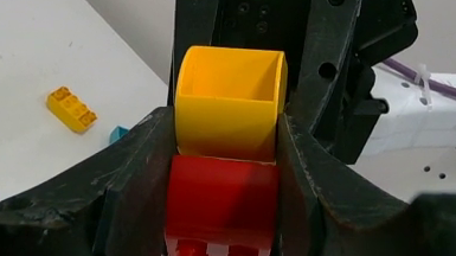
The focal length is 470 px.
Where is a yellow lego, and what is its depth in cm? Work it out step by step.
Pixel: (229, 101)
Endpoints: (175, 98), (282, 107)
Size in the image = √((282 - 175)² + (107 - 98)²) = 107 px
Physical size ≈ 3.2 cm
Distance from the camera = focal length × physical size / size in the image = 470 × 3.2 / 107 = 14.1 cm
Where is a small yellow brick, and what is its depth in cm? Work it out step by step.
Pixel: (72, 110)
Endpoints: (51, 93), (89, 127)
Size in the image = √((89 - 51)² + (127 - 93)²) = 51 px
Physical size ≈ 6.5 cm
Distance from the camera = focal length × physical size / size in the image = 470 × 6.5 / 51 = 59.9 cm
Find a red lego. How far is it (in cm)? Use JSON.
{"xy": [222, 210], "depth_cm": 13.1}
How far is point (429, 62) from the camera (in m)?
0.737
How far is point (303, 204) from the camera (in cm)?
8.1
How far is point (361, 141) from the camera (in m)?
0.336
